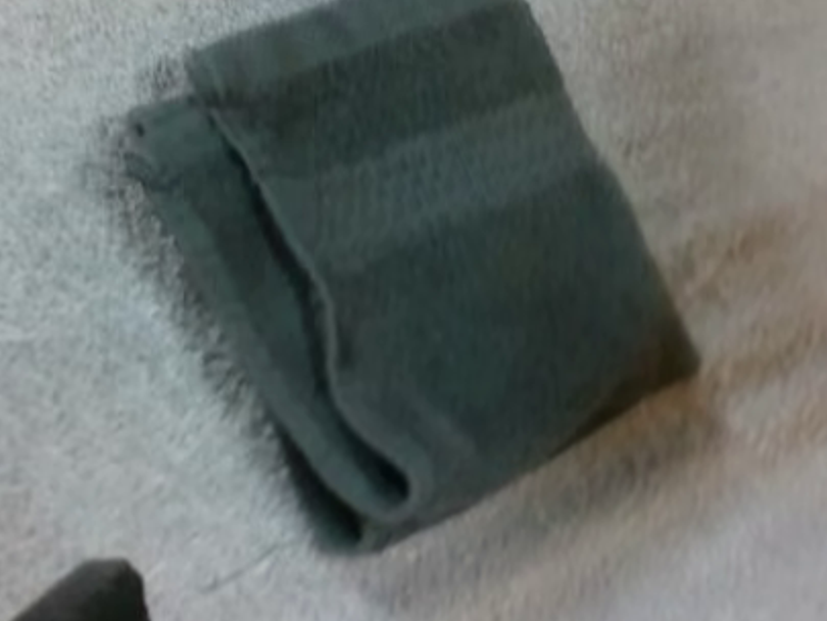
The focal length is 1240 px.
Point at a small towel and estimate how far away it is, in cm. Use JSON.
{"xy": [378, 186], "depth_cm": 35.5}
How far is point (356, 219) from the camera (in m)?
0.347
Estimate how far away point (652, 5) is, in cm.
47.2
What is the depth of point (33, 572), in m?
0.292
